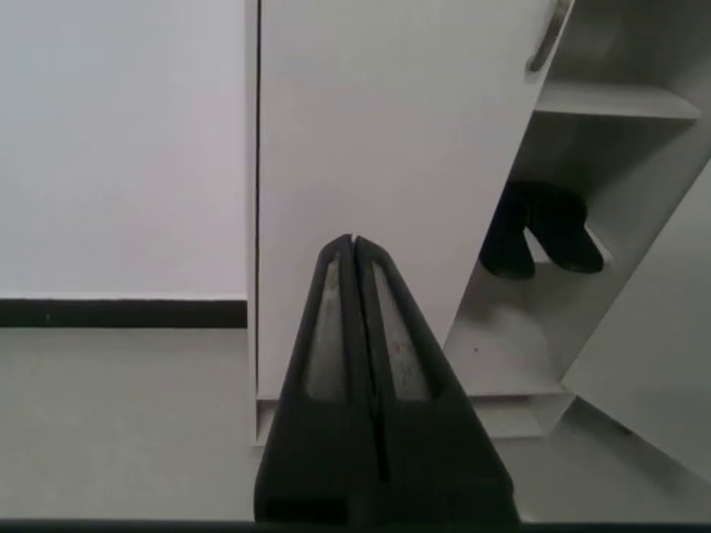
Depth comparison of the spot at <169, 360> and the spot at <54, 480>: the farther is the spot at <169, 360>.
In this image, the depth of the spot at <585, 25> is roughly 30.7 inches.
The spot at <83, 176> is at a depth of 31.0 inches.
Judging by eye, the spot at <501, 440> is 36.4 inches from the camera.
The spot at <206, 370> appears at a camera distance of 37.7 inches.
Measured point to point, the spot at <206, 370> and the spot at <169, 360> are 3.2 inches apart.
